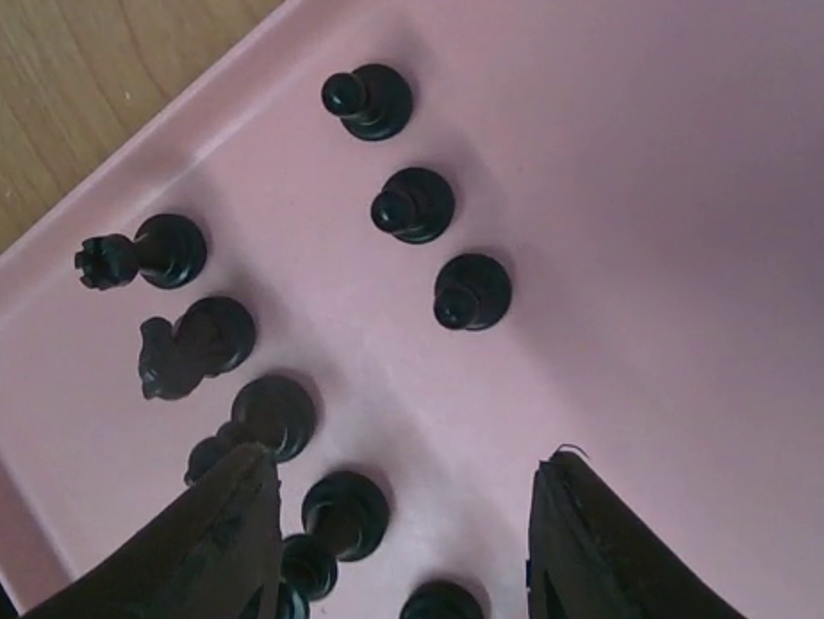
How far does the hand have to reach forward to get level with the pink tray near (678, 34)?
(a) 12.9 centimetres
(b) 3.0 centimetres
(c) 1.5 centimetres
(d) 6.2 centimetres
d
left/right + up/down from the gripper axis to the black pawn near (370, 99)
(a) 0.8 centimetres to the left; 3.9 centimetres up
(b) 0.8 centimetres to the left; 3.9 centimetres down
a
How much do the fingers need to go left or right to get in line with the pink tray?
(a) 4.9 centimetres to the right
(b) 4.9 centimetres to the left
a
How much does the wrist need to advance for the fingertips to be even with the black pawn near (370, 99)?
(a) 2.7 centimetres
(b) 1.3 centimetres
(c) 11.8 centimetres
(d) 5.6 centimetres
d
